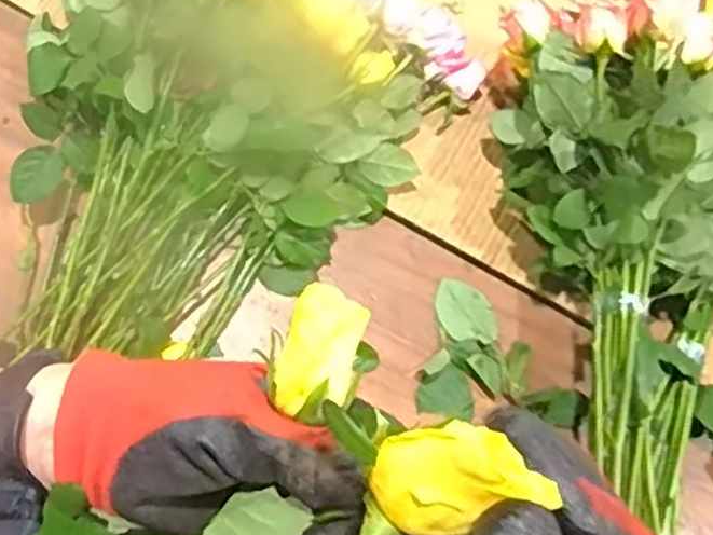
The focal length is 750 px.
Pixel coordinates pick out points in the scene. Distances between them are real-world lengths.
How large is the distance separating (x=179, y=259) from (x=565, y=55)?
0.36m

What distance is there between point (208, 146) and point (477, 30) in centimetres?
31.8

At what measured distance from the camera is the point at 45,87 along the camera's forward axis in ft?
2.06

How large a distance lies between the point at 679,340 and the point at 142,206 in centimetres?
45.9

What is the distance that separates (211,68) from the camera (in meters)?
0.64

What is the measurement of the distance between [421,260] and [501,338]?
0.10 metres

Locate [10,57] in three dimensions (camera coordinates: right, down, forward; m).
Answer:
(-0.340, -0.208, 0.678)

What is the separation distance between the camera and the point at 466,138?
29.67 inches

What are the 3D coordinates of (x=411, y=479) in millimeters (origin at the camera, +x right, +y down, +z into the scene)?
(13, 61, 227)

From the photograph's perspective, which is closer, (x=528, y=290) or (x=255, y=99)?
(x=255, y=99)

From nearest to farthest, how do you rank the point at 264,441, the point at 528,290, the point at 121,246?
the point at 264,441 < the point at 121,246 < the point at 528,290

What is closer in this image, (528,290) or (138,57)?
(138,57)

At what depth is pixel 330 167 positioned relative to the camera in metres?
0.68

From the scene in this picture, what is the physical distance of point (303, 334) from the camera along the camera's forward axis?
25.1 cm

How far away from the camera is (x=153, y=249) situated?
626 millimetres

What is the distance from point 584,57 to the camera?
675 millimetres

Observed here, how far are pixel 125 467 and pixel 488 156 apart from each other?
0.55 m

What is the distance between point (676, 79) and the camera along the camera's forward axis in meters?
0.67

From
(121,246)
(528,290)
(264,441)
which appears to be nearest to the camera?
(264,441)

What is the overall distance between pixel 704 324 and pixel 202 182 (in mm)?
428

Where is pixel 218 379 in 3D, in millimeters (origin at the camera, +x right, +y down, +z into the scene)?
(-53, 42, 279)

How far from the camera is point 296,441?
25.9cm

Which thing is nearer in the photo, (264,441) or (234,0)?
(264,441)
